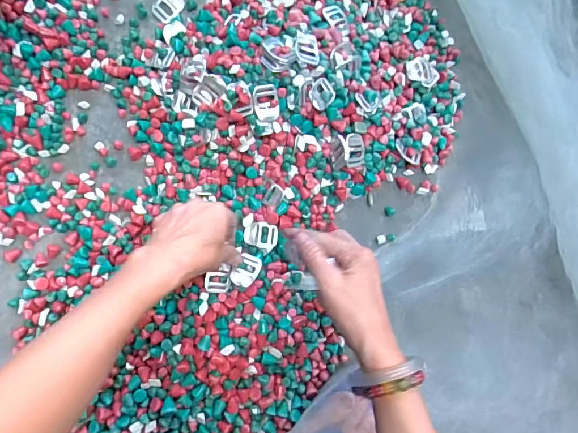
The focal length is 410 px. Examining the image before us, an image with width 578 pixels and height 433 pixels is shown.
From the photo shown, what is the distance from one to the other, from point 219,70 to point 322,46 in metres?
0.118

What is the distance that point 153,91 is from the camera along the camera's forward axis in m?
0.477

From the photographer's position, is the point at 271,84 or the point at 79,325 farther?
the point at 271,84

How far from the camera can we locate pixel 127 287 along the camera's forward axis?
1.020 ft

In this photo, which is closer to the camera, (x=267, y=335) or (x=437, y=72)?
(x=267, y=335)

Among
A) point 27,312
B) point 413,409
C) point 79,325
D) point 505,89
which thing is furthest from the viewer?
point 505,89

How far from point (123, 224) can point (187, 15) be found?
10.44 inches

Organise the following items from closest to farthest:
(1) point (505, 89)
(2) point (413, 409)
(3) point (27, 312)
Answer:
(2) point (413, 409)
(3) point (27, 312)
(1) point (505, 89)

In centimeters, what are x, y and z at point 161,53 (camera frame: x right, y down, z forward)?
(-15.1, -19.3, 48.5)

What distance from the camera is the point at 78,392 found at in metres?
0.272

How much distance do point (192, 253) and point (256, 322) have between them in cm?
15.0

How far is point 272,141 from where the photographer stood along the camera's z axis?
0.474 m

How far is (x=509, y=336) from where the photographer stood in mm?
494

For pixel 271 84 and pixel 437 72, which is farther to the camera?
pixel 437 72

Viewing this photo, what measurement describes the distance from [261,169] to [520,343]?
1.232 ft

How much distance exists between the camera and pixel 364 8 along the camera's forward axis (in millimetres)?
502

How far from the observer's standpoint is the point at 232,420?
451mm

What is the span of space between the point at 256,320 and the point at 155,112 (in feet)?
0.875

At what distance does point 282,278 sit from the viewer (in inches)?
18.75

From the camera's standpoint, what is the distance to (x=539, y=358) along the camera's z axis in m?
0.500

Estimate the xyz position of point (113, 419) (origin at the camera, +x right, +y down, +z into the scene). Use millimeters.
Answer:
(-189, 218, 434)

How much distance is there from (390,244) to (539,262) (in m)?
0.183

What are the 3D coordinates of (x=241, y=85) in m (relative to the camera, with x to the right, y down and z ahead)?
(-0.053, -0.146, 0.456)
